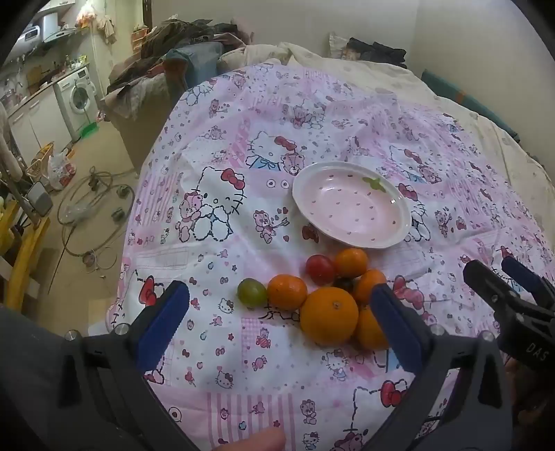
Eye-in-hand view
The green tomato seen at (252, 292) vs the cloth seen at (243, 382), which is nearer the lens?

The cloth

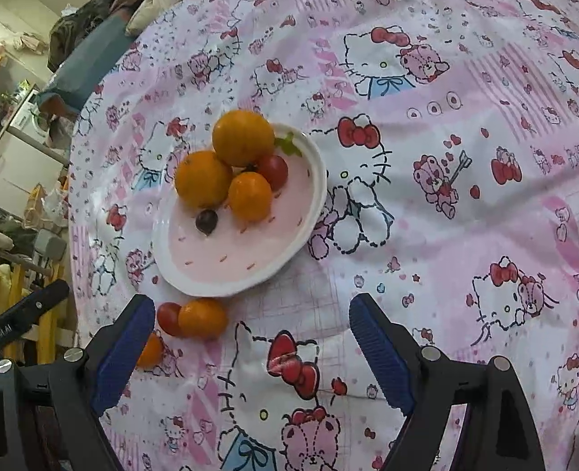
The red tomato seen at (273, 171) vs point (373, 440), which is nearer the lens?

Point (373, 440)

